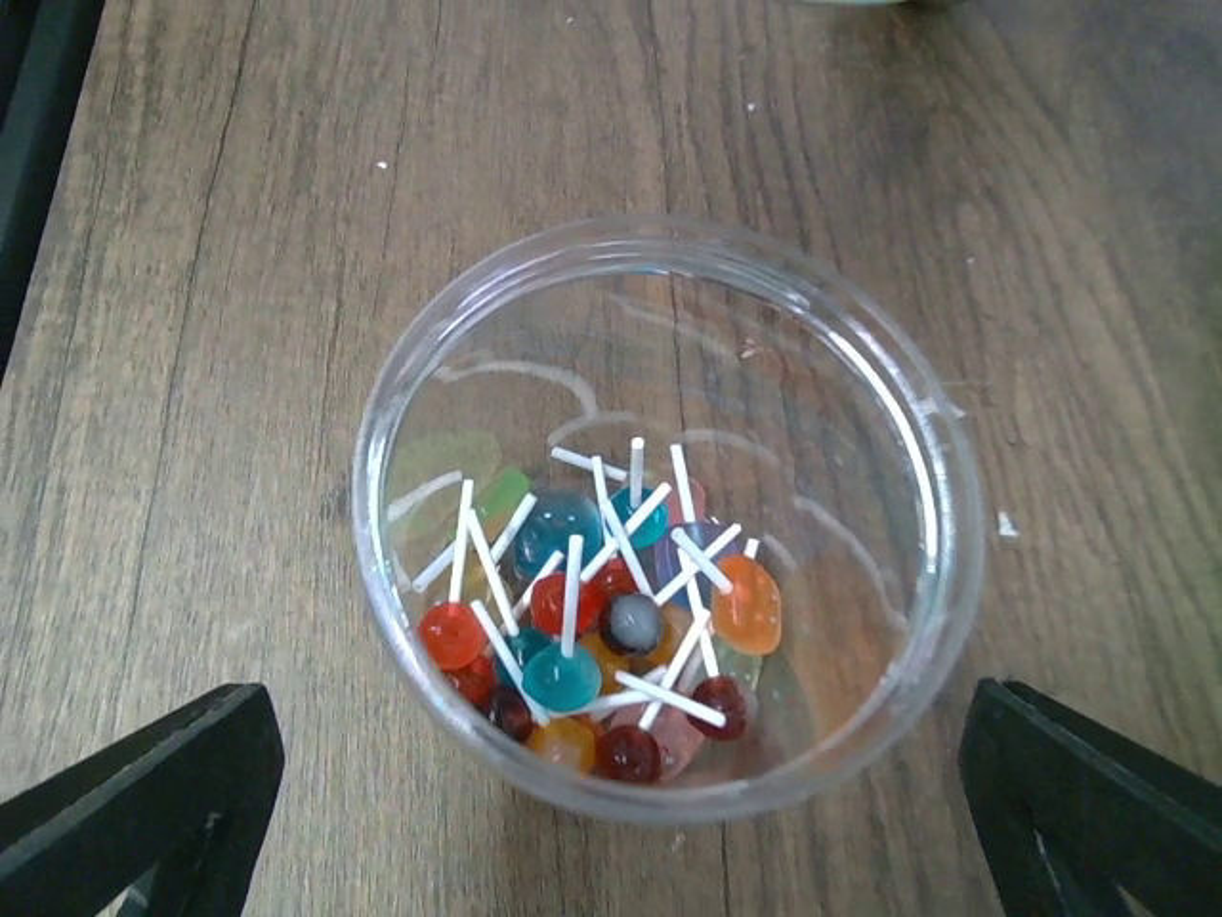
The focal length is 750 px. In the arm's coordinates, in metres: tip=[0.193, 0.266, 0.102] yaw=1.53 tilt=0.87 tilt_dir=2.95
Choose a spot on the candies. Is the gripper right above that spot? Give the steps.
Candies: at (594, 612)
Going straight down, the gripper lands at: (564, 749)
Error right in the image ≈ 0.006 m
Error up in the image ≈ 0.028 m
Image right, in the arm's axes = (cos(yaw), sin(yaw)) = (cos(1.53), sin(1.53)) = (0.041, 0.999)
Image up, in the arm's axes = (-sin(yaw), cos(yaw)) = (-0.999, 0.041)
Move = error right · image right + error up · image up = 0.006 · (0.041, 0.999) + 0.028 · (-0.999, 0.041) = (-0.028, 0.007) m
Target = tip + move = (0.193, 0.266) + (-0.028, 0.007) = (0.165, 0.273) m
Distance to move = √((-0.028)² + 0.007²) = 0.029 m
Lined up (within 0.02 m)? 0.029 ≥ 0.02, so no
